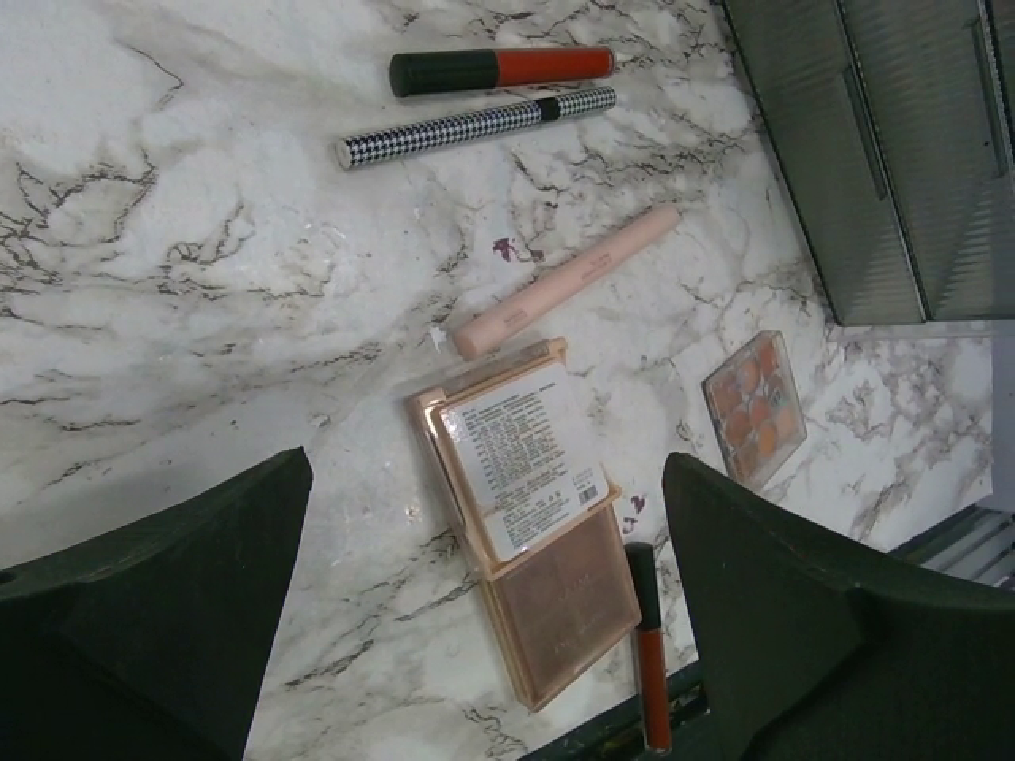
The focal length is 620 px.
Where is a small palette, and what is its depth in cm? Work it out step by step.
Location: (752, 400)
Edge pixels: (740, 350), (771, 475)
Apparent span = √((771 − 740)² + (475 − 350)²) = 129 px
Physical span ≈ 7.3 cm
Distance = focal length × physical span ÷ apparent span = 620 × 7.3 ÷ 129 = 35.1 cm
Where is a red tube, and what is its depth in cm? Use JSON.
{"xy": [524, 64], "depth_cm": 23.1}
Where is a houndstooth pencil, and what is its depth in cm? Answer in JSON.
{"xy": [424, 135], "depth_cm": 21.1}
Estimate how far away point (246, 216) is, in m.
0.185
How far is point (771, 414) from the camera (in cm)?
34.4
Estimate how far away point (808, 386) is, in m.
0.389
